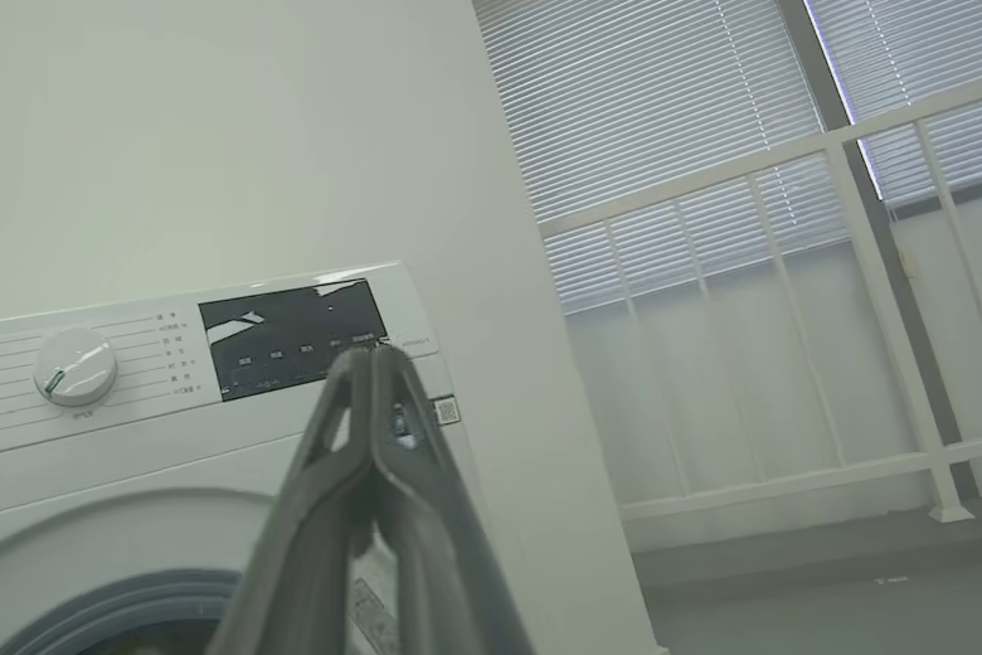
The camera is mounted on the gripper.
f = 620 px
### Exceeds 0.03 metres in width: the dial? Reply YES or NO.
YES

